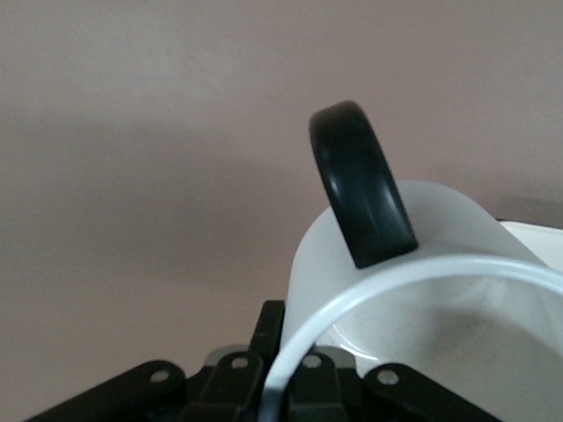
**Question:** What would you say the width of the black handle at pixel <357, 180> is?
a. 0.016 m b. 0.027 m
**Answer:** a

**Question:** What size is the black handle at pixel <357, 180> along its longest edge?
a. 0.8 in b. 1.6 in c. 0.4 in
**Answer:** b

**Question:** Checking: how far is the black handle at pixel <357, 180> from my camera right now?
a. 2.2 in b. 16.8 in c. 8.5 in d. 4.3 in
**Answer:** d

